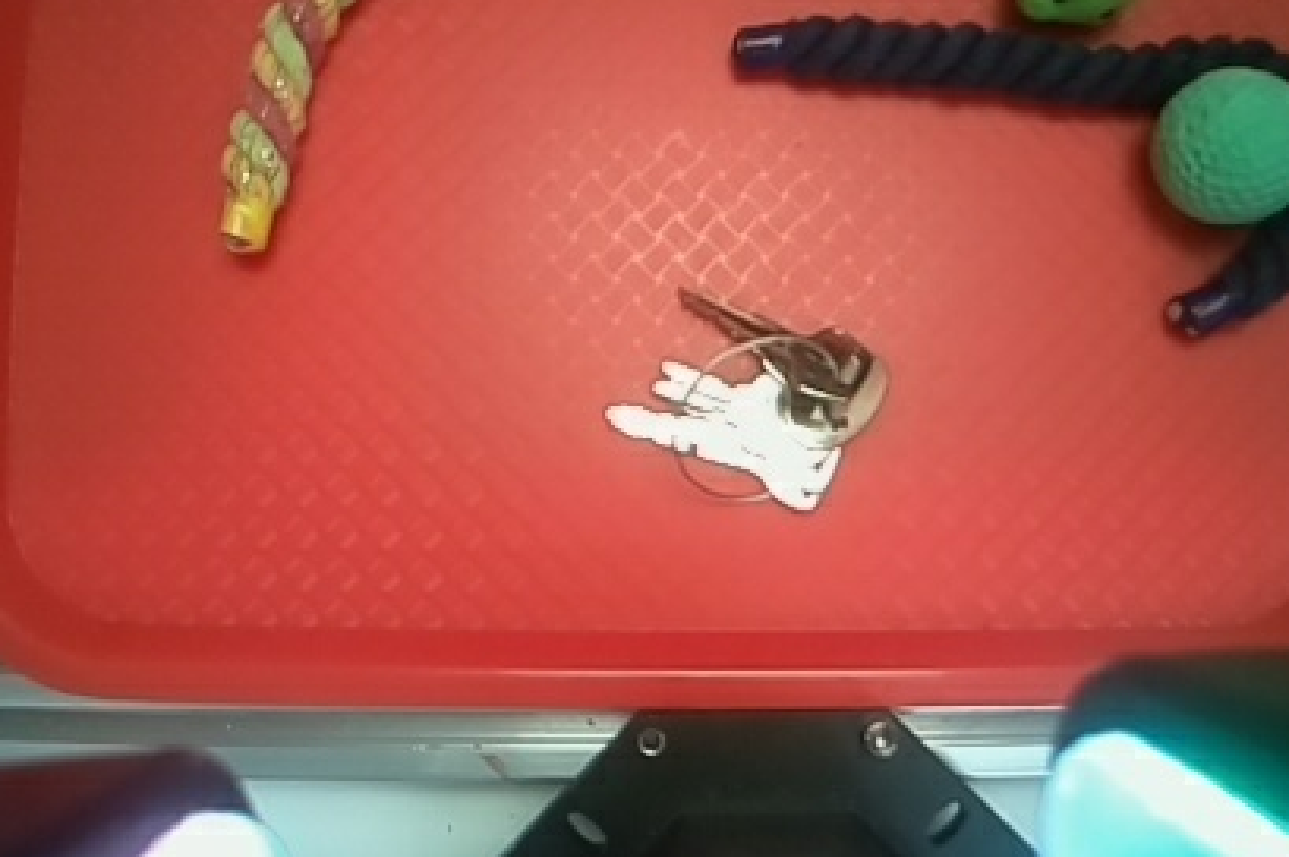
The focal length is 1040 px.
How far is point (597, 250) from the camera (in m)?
0.290
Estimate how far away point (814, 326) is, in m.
0.290
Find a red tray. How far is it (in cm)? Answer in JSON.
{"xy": [11, 461], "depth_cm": 28.3}
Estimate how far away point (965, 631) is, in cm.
28.8
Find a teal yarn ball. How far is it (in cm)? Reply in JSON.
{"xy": [1233, 140], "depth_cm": 26.1}
